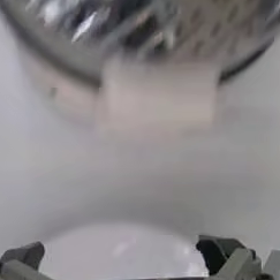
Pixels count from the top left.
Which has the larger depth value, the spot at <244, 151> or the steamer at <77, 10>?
spot at <244, 151>
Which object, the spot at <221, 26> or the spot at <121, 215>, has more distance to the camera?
spot at <121, 215>
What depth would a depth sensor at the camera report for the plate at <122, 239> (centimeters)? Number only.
43.8
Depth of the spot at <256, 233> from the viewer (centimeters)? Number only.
48.5
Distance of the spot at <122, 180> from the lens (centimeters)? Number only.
46.6
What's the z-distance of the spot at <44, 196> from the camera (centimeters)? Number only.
44.2
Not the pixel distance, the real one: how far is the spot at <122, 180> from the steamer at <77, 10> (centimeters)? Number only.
21.2
